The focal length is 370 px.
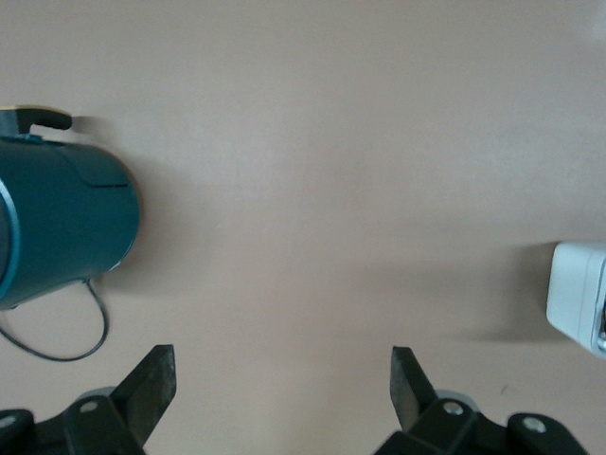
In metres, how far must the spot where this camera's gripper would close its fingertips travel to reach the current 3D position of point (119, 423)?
0.078

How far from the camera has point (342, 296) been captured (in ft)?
2.069

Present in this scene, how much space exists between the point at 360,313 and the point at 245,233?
23.9cm

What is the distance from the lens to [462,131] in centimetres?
58.6

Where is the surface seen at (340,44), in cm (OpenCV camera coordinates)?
(5.5, -29.7, 57.9)

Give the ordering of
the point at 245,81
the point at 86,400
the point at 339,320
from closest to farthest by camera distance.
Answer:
the point at 86,400 → the point at 245,81 → the point at 339,320

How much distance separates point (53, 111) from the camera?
568mm

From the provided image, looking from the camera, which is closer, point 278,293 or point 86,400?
point 86,400

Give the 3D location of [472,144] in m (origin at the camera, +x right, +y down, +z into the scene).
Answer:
(0.267, -0.140, 0.587)

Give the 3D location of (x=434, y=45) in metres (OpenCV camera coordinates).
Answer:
(0.201, -0.291, 0.571)

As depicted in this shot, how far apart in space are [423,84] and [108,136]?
530 millimetres

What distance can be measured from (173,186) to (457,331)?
54.5 cm

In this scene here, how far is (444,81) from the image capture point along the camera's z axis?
57.8cm

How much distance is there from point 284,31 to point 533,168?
0.456 meters

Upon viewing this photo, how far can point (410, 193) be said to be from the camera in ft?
1.977

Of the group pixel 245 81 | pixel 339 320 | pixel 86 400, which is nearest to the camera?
pixel 86 400

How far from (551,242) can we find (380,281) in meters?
0.287

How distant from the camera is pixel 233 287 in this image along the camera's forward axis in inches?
25.21

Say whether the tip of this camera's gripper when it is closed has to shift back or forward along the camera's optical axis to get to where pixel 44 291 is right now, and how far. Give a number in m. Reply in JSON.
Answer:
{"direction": "forward", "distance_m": 0.298}

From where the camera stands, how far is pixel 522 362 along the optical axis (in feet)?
2.053

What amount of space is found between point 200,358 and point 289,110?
46.2 cm

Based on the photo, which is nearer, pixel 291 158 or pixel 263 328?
pixel 291 158

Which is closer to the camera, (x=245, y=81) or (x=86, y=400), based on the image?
(x=86, y=400)

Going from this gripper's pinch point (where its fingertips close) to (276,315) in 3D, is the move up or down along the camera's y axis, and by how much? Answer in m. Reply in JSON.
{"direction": "down", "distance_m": 0.084}

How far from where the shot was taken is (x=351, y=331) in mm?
637

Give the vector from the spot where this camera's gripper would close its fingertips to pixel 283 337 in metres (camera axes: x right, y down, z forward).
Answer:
(-0.029, 0.125, 0.482)

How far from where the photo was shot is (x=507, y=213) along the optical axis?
23.50 inches
